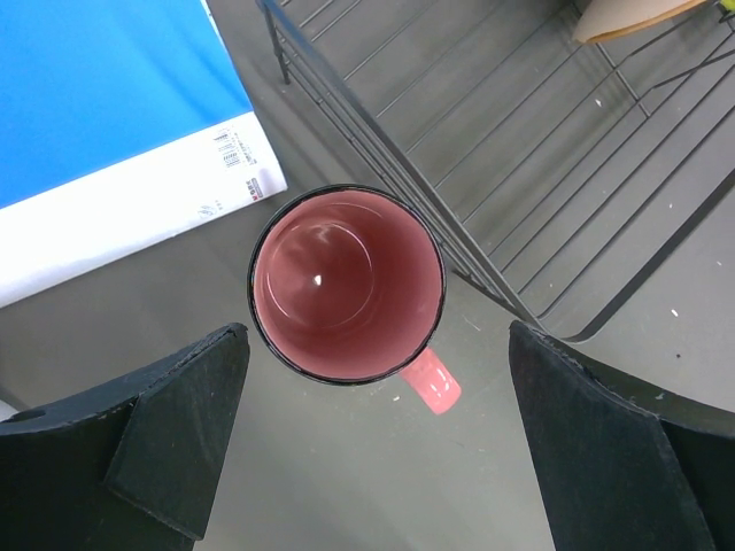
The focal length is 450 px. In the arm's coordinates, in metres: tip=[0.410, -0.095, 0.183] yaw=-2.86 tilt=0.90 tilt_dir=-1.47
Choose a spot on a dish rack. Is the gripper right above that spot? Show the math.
Dish rack: at (559, 163)
Where the gripper would land: (329, 306)
Error right in the picture ≈ 0.178 m
Error up in the picture ≈ 0.107 m
Picture right, in the arm's axes = (cos(yaw), sin(yaw)) = (cos(-2.86), sin(-2.86)) = (-0.961, -0.278)
Picture up, in the arm's axes = (-sin(yaw), cos(yaw)) = (0.278, -0.961)
Move = error right · picture right + error up · picture up = 0.178 · (-0.961, -0.278) + 0.107 · (0.278, -0.961) = (-0.141, -0.152) m
Goal = tip + move = (0.410, -0.095) + (-0.141, -0.152) = (0.269, -0.247) m
Distance to move = √((-0.141)² + (-0.152)²) = 0.207 m
Lined up (within 0.02 m)? 0.207 ≥ 0.02, so no
